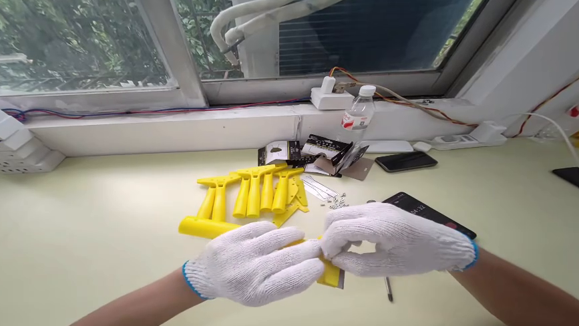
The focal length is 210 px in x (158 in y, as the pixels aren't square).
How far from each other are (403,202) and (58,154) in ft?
3.225

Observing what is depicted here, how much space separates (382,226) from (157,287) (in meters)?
0.262

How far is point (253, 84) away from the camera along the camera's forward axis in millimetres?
618

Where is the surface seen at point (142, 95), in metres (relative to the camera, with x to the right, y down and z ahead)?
(-0.392, -0.235, 0.564)

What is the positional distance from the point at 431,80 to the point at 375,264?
0.713m

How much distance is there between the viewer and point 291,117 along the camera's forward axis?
1.948 feet

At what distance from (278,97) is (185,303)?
64.7 cm

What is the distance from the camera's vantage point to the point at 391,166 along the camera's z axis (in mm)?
814

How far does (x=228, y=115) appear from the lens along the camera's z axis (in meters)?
0.583

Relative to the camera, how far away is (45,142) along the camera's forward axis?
1.823ft

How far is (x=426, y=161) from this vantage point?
0.795 metres

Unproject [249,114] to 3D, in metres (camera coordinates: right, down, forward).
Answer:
(-0.110, -0.169, 0.589)

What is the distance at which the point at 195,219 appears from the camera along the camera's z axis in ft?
0.732

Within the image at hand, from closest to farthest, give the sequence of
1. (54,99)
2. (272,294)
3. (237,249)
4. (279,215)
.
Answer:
1. (272,294)
2. (237,249)
3. (279,215)
4. (54,99)

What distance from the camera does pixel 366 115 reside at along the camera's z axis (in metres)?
0.556

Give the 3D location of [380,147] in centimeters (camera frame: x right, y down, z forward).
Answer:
(25.9, -5.4, 66.0)

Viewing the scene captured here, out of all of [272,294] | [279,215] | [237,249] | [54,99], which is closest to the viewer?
[272,294]

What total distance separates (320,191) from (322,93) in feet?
1.085

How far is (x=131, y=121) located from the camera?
0.538 metres

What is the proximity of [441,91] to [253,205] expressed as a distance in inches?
27.67

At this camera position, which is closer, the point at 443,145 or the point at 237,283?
the point at 237,283

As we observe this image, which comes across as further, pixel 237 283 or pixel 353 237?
pixel 353 237

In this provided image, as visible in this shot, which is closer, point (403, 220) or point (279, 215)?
point (403, 220)
